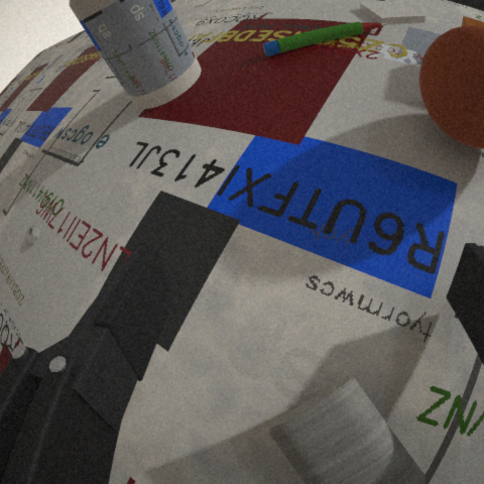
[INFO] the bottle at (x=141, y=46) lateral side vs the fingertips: Left.
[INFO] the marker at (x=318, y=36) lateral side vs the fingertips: Right.
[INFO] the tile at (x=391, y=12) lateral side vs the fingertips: Right.
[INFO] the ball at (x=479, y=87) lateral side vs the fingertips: Right.
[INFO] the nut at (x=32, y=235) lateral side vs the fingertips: Left.
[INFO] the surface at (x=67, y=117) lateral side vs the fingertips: Left.
